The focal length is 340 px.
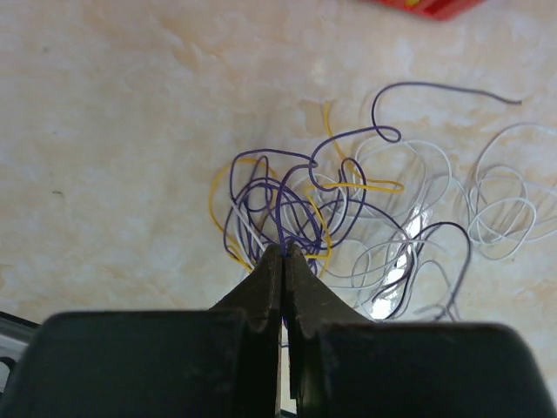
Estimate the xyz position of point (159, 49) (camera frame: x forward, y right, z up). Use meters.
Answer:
(0.258, -0.094, 0.123)

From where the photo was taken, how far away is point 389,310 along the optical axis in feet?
0.923

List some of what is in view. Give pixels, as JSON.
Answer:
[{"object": "cables", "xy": [331, 219]}]

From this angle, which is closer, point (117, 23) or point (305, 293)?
point (305, 293)

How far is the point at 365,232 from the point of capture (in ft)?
0.897

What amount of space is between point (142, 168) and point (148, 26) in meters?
0.108

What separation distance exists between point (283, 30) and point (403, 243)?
191 millimetres

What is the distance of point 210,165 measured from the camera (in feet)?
0.882

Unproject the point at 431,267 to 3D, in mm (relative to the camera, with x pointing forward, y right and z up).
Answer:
(276, 121, -48)

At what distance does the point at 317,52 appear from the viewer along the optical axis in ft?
0.843

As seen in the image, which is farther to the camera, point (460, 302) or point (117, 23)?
point (460, 302)

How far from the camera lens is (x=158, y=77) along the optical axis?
10.27 inches

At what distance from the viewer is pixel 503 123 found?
0.261m

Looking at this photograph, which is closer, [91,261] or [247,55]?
[247,55]

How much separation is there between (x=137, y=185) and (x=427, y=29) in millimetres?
255

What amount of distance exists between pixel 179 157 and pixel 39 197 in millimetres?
121

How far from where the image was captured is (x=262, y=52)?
257mm

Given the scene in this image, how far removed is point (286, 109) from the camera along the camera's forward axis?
0.861ft
